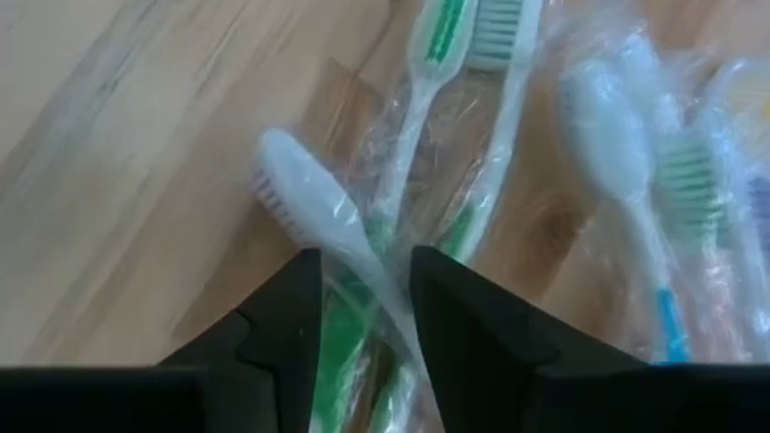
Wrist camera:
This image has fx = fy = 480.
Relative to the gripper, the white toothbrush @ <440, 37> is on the right.
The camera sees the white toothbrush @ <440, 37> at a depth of 0.118 m.
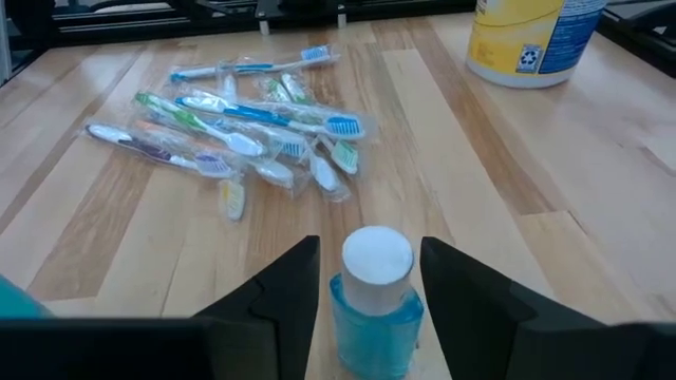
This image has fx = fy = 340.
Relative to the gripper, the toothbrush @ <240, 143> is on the left.
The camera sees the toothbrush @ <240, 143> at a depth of 0.251 m.
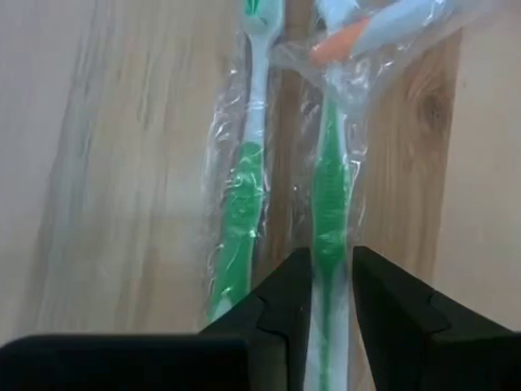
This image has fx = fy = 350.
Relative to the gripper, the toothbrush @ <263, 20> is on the left.
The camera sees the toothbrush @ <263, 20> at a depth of 0.120 m.
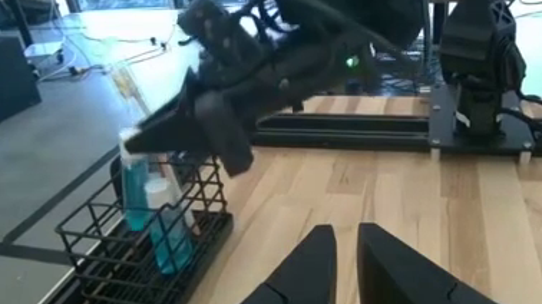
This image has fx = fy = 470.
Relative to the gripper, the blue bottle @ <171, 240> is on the left.
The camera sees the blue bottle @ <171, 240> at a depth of 0.407 m.
